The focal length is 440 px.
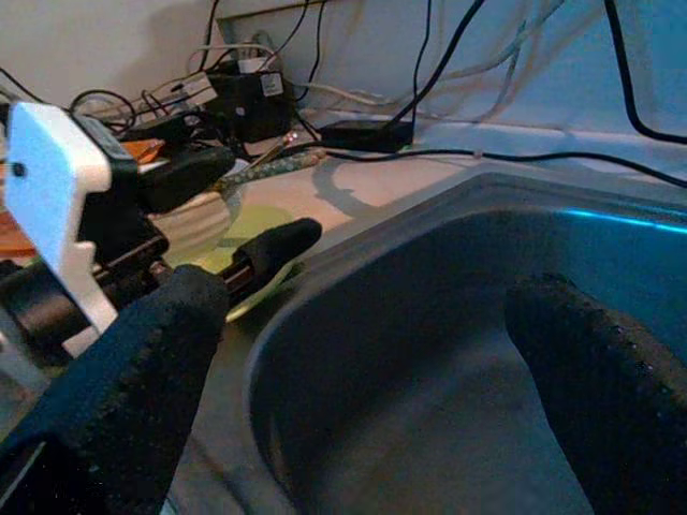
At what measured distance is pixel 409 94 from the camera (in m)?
0.562

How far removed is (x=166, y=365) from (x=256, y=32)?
834 millimetres

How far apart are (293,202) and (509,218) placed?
0.715 ft

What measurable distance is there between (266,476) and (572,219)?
323 millimetres

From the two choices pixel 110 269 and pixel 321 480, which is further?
pixel 321 480

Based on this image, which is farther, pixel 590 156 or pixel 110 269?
pixel 590 156

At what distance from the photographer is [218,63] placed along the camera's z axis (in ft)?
2.407

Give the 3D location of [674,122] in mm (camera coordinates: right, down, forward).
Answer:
(291, -112, 373)

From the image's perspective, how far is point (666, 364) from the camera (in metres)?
0.065

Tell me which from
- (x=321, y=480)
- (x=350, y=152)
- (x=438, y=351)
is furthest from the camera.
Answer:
(x=350, y=152)

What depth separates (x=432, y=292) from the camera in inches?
15.27

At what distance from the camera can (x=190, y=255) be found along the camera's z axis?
274mm

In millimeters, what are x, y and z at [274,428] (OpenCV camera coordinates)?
(-41, 109, 262)

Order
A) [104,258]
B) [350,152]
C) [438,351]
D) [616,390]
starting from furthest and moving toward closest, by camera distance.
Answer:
[350,152]
[438,351]
[104,258]
[616,390]

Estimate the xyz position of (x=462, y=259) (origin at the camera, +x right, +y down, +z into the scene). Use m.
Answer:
(0.111, 0.008, 0.395)

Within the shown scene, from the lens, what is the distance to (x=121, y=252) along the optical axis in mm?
187

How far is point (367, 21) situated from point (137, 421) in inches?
23.87

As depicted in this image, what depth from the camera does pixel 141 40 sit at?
758mm

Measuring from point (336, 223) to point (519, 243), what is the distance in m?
0.169

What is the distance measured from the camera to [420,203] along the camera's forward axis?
1.356 feet

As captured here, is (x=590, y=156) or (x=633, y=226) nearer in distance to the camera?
(x=633, y=226)

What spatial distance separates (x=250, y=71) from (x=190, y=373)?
27.64 inches

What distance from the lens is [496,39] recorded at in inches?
17.72
